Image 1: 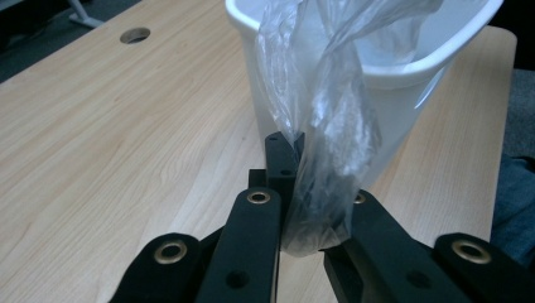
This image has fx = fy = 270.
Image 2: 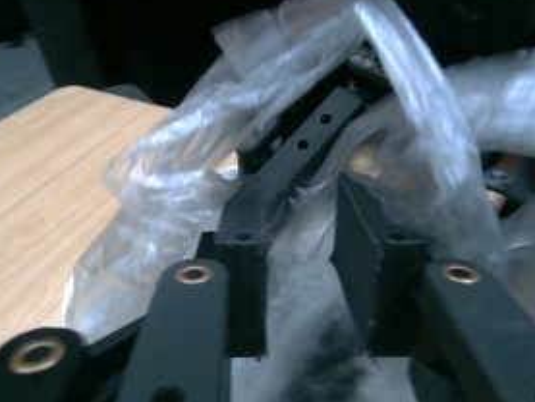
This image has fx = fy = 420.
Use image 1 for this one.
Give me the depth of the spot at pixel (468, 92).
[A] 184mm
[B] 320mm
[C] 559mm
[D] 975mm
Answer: B
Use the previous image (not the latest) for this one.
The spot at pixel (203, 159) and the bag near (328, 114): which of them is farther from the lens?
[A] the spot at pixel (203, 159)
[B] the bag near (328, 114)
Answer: A
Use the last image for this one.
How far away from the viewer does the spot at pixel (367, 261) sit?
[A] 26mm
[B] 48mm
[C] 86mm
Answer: C
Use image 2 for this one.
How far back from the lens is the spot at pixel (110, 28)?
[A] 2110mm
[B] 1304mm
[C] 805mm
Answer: B
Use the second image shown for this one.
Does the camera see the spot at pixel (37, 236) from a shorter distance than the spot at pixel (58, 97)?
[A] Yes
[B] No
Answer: A
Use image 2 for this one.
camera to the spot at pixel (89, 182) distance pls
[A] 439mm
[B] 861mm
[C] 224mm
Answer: A
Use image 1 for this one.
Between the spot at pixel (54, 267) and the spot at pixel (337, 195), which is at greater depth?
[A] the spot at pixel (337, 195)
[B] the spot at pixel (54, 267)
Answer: B
